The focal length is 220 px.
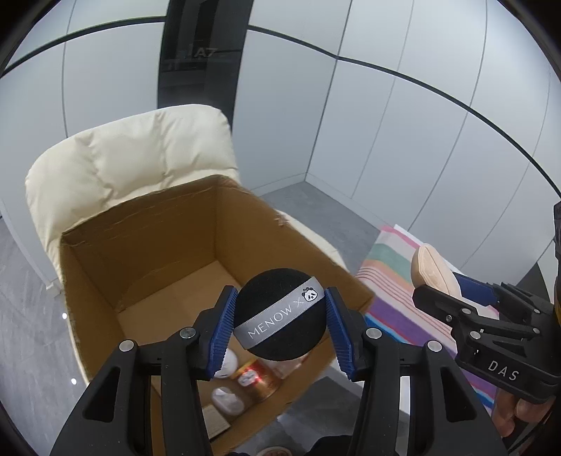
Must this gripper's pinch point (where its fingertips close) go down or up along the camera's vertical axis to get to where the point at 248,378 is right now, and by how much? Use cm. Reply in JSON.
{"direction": "down", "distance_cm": 17.1}

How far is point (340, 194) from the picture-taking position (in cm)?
153.7

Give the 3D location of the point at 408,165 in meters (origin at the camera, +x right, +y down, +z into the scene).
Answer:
(0.782, -0.431, 1.074)

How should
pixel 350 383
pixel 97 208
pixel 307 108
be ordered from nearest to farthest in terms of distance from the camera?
pixel 350 383 → pixel 97 208 → pixel 307 108

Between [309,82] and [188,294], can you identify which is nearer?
[188,294]

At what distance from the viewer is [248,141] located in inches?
42.24

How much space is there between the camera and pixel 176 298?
1.239 feet

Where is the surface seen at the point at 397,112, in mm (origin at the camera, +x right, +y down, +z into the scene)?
(701, -738, 966)

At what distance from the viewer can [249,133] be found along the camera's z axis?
40.74 inches

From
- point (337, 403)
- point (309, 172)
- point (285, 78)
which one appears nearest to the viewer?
point (337, 403)

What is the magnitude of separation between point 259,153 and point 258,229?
997 mm

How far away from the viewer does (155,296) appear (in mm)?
367

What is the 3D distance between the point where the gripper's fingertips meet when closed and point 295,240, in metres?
0.148

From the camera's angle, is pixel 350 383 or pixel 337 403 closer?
pixel 350 383

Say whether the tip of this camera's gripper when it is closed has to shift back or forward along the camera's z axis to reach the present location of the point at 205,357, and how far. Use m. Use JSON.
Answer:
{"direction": "back", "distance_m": 0.066}

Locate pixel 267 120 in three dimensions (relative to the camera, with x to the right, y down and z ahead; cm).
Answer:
(-6.3, -64.2, 105.9)

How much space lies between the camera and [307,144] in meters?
1.450

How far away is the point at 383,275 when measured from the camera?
18.70 inches

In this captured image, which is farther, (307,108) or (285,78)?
(307,108)

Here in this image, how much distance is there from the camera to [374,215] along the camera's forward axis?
1398mm

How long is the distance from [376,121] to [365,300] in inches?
50.39

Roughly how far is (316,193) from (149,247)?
4.672 ft

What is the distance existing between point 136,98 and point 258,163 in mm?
815

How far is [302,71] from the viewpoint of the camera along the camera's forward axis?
959mm

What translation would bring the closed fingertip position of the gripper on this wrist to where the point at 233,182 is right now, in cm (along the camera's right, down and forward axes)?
(-6.9, -11.9, 18.6)

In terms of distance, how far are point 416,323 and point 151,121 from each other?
743 mm

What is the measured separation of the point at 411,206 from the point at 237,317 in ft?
4.544
